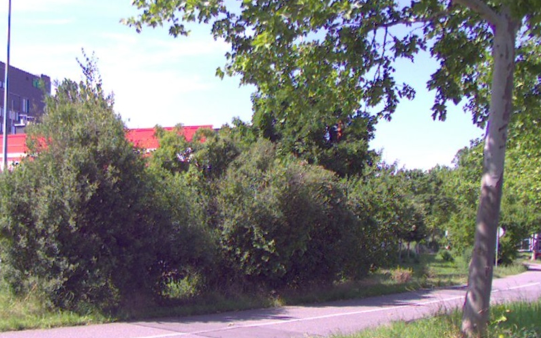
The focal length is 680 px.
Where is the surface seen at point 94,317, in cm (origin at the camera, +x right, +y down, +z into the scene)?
(-313, 256, 1172)

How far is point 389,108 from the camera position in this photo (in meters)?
13.0

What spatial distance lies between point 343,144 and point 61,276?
21.4 m

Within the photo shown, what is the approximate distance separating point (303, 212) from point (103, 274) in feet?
18.9

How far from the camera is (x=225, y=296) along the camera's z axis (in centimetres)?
1603

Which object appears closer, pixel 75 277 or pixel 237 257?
pixel 75 277

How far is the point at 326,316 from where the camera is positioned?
552 inches

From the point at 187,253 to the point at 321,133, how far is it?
17.2 metres

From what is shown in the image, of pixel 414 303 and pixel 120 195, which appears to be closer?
pixel 120 195

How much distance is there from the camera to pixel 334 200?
19.5 m

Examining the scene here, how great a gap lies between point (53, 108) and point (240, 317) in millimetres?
5619

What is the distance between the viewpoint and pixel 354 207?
21263 millimetres

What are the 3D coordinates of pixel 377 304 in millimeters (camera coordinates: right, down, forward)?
(2564, 3230, 17365)

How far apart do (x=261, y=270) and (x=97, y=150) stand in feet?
19.8

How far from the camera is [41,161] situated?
40.1 feet

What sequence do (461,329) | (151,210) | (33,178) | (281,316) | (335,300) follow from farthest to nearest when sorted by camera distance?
(335,300), (151,210), (281,316), (33,178), (461,329)

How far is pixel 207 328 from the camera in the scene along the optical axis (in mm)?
11371

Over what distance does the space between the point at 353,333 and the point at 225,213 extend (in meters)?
6.31

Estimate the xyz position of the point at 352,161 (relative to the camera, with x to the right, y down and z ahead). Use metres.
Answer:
(3.55, -0.27, 32.39)

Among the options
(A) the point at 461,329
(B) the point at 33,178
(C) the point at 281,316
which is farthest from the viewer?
(C) the point at 281,316

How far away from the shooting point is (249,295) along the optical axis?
648 inches

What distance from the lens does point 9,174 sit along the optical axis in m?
12.8

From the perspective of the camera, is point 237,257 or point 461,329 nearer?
point 461,329
